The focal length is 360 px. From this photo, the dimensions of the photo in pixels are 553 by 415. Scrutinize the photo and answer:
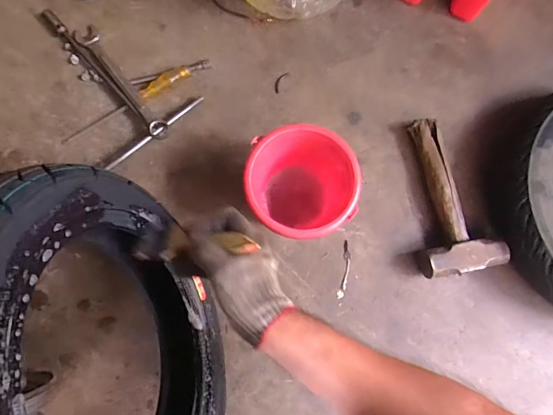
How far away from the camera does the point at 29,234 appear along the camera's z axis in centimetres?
26.4

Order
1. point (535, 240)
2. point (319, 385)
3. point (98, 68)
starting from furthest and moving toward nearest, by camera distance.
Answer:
point (98, 68)
point (535, 240)
point (319, 385)

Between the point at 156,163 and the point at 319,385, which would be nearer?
the point at 319,385

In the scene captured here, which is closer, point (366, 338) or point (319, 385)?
point (319, 385)

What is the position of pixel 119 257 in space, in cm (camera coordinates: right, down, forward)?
(-20.1, 6.4, 46.4)

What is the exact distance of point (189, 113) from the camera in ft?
2.046

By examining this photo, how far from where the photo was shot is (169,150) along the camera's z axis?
1.977ft

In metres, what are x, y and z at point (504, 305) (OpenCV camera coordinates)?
(0.372, 0.159, 0.591)

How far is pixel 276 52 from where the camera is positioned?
2.151ft

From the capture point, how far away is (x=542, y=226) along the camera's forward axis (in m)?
0.528

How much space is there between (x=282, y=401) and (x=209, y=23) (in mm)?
655

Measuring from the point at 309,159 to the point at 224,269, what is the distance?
0.254 m

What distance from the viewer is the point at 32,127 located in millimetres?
609

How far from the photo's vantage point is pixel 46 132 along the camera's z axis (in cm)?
60.7

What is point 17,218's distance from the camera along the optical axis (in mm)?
258

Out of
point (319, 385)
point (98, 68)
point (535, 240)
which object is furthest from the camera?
point (98, 68)

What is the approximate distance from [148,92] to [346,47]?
362mm

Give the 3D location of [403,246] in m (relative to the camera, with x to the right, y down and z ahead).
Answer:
(0.208, 0.064, 0.591)

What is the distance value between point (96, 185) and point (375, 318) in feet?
1.448

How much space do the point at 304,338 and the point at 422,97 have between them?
516 millimetres

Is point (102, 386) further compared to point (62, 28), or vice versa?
point (62, 28)

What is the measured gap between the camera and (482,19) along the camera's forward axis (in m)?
0.688

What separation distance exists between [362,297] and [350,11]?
51.8 centimetres
